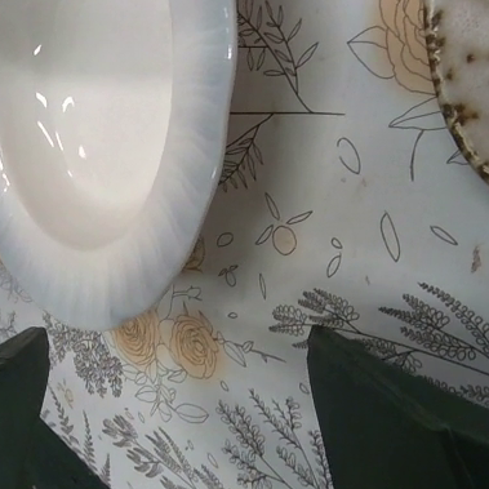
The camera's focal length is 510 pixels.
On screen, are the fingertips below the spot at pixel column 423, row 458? No.
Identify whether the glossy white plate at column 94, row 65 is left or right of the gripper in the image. My answer: left.
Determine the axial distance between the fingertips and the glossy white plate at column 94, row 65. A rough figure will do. About 12 cm, forward only.
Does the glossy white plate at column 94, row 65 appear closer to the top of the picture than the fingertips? Yes.
